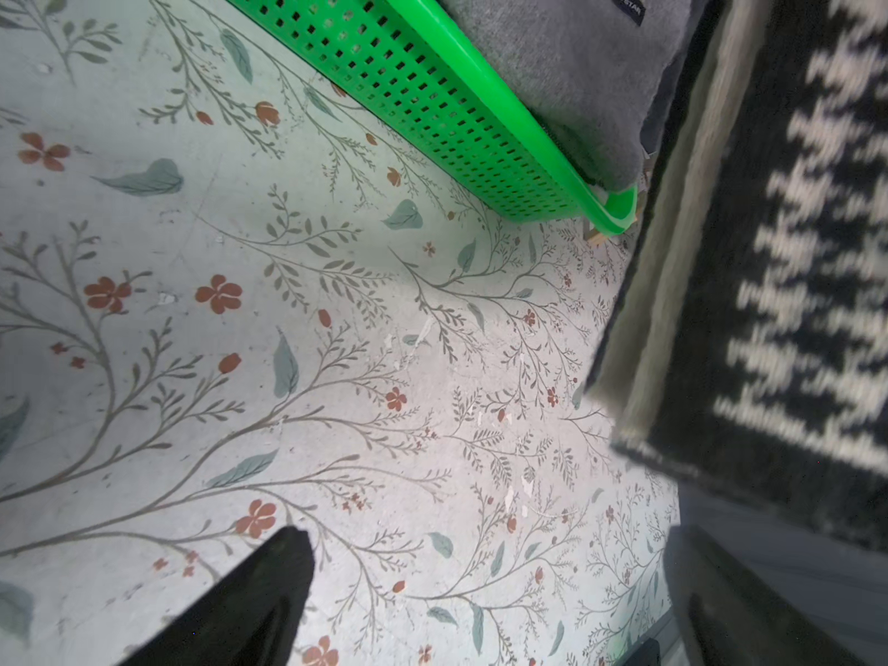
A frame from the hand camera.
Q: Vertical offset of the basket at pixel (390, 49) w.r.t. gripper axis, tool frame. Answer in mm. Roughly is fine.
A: A correction of 120 mm up.
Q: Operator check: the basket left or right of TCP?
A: Left!
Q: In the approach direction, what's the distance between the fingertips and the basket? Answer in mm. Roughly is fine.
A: Close to 158 mm.
